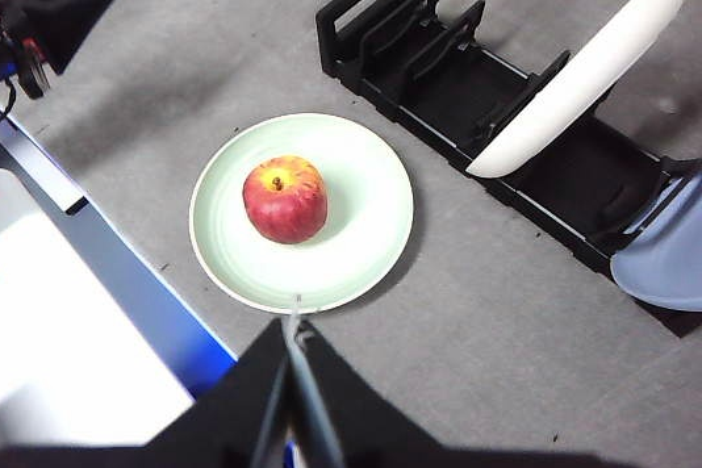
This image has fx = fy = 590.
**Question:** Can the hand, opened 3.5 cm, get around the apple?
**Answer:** No

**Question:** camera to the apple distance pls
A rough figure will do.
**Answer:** Roughly 48 cm

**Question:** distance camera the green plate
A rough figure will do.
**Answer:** Roughly 53 cm

